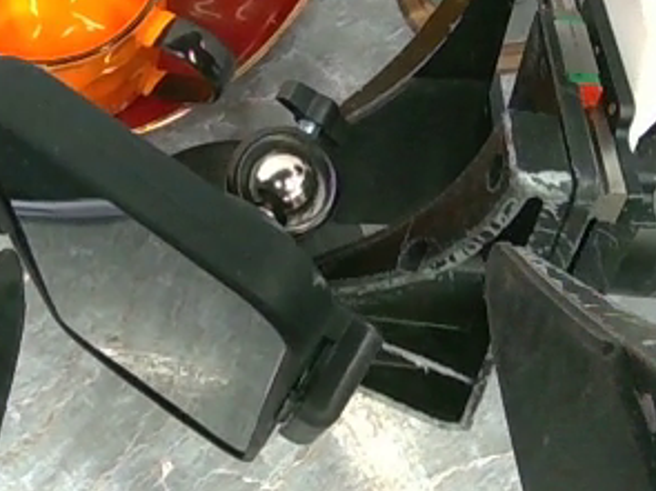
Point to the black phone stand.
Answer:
(285, 185)

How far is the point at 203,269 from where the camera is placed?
0.447ft

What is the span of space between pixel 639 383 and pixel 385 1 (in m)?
0.338

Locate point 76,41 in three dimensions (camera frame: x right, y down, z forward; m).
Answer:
(-0.109, -0.089, 0.365)

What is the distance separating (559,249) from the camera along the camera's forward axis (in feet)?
0.617

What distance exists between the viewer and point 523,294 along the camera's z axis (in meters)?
0.132

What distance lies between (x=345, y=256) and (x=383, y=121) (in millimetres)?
49

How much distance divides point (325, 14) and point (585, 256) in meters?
0.233

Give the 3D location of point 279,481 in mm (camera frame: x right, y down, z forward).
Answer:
(-20, 94, 359)

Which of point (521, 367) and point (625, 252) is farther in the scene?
point (625, 252)

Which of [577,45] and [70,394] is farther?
[70,394]

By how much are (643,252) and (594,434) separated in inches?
4.80

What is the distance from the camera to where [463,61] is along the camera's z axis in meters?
0.237

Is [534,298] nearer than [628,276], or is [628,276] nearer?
[534,298]

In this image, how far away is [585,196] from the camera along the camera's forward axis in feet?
0.577

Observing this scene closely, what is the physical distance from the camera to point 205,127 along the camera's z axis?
379 mm

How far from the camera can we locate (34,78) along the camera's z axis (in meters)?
0.136

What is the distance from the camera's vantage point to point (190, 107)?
0.351 metres
